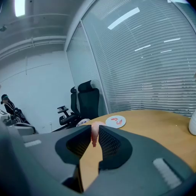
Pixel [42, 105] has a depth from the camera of 48.1 inches.
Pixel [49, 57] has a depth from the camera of 47.6 inches.
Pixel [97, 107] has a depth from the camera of 32.6 inches.
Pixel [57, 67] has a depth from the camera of 54.2 inches.
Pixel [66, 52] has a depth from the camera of 53.3 inches.
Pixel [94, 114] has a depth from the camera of 34.5 inches.
